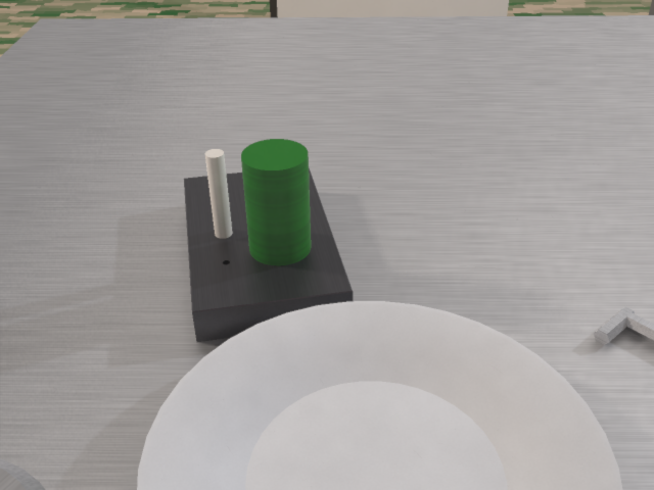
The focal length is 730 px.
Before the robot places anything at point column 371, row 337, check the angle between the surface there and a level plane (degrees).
about 22°

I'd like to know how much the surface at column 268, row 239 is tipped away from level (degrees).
about 90°

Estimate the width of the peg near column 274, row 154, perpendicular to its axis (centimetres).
about 3.4 cm

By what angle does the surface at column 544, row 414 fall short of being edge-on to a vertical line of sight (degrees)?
about 68°

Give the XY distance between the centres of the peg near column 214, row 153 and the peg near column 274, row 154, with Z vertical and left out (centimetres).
about 3.6 cm

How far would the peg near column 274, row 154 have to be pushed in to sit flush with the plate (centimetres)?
about 5.8 cm

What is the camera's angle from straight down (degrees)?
about 55°

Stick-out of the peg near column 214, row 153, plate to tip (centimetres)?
about 5.1 cm

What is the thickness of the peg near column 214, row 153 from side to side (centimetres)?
about 1.0 cm

